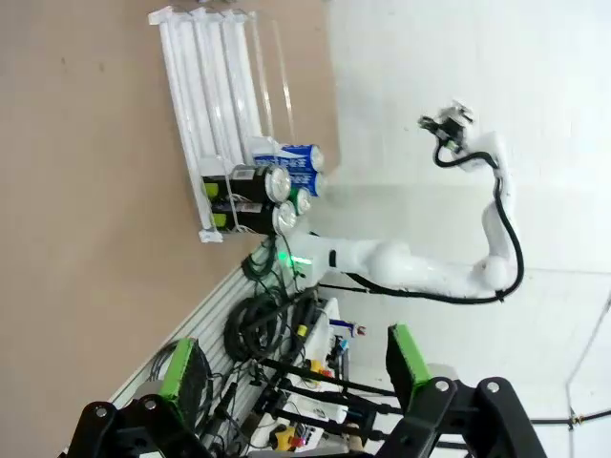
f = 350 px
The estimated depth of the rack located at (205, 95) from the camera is 52.8 cm.
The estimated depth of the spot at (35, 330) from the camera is 30.2 cm.
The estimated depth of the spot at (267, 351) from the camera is 101.8 cm.
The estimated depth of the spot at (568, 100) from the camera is 139.9 cm.
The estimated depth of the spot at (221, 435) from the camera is 85.0 cm.
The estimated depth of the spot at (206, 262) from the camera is 58.4 cm.
